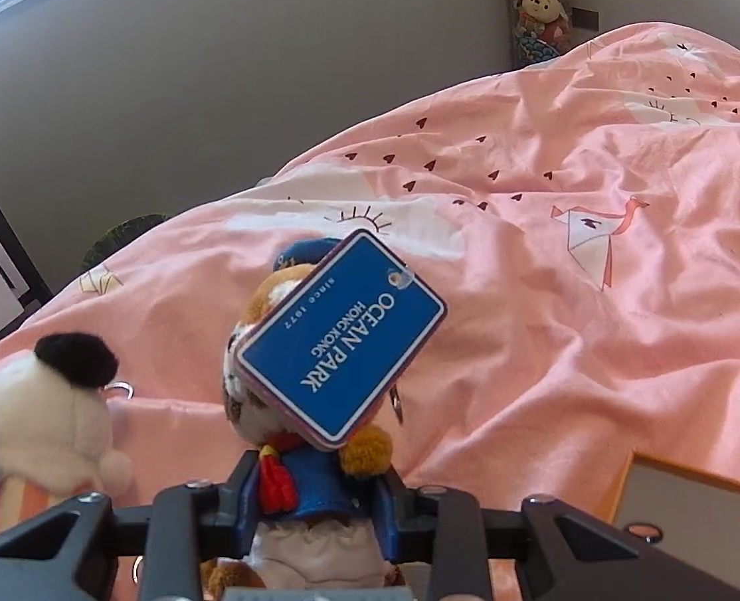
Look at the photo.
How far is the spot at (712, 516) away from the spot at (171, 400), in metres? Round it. ~0.30m
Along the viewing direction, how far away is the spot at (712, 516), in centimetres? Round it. ~18cm
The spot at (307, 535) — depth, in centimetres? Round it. ~11cm
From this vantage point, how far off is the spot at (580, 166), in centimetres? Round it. ~51cm
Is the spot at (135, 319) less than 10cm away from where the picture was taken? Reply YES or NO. NO
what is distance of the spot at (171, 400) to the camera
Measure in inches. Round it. ~11in
